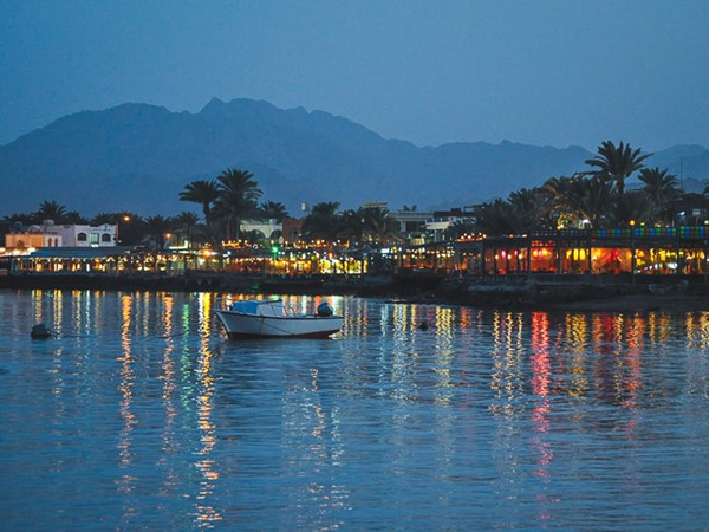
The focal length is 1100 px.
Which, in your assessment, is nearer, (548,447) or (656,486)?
(656,486)

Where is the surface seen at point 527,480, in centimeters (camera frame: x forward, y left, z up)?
(2218, -349, -433)

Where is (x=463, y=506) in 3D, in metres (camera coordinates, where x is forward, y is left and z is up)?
(20.06, -1.99, -4.39)

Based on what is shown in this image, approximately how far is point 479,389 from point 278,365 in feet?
35.9

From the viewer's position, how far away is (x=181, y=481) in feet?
72.3

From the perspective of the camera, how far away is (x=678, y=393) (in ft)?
119

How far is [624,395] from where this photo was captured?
118ft

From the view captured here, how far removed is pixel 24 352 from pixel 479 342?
76.1ft

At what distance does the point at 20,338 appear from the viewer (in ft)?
204

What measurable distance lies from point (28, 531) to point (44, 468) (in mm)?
5112

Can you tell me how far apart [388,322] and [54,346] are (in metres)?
27.6

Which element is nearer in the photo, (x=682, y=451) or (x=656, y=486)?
(x=656, y=486)

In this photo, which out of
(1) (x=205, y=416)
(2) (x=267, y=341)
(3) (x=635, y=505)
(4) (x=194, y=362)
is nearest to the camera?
(3) (x=635, y=505)

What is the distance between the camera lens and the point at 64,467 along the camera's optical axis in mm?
23455

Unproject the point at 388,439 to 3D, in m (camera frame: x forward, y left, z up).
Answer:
(27.18, -0.83, -4.28)

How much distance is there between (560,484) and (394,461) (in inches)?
159

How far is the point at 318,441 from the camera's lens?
26.8 m

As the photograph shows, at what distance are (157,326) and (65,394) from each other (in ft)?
124

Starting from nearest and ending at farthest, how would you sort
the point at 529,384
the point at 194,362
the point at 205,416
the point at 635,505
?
the point at 635,505 → the point at 205,416 → the point at 529,384 → the point at 194,362

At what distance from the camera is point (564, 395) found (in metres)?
36.0

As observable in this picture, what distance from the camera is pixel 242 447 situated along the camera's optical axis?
25903 millimetres

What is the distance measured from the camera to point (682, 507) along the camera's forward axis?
1980 cm

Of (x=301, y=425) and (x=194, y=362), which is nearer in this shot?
(x=301, y=425)
